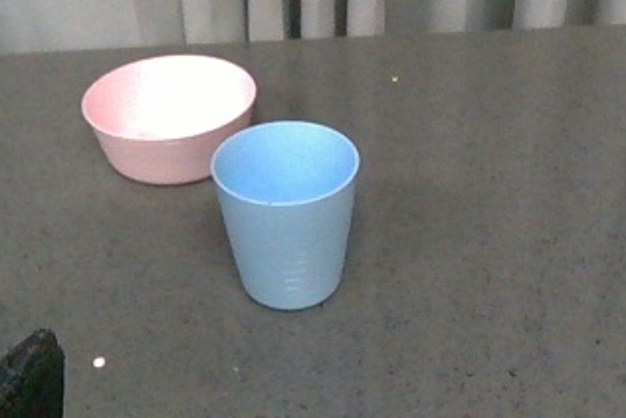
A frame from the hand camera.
How much is the width of the blue cup located at 284,177?
66 millimeters.

Find the depth of the pink bowl located at 159,113.
594 millimeters.

how big is the blue cup located at 284,177 lengthwise
101 millimeters.

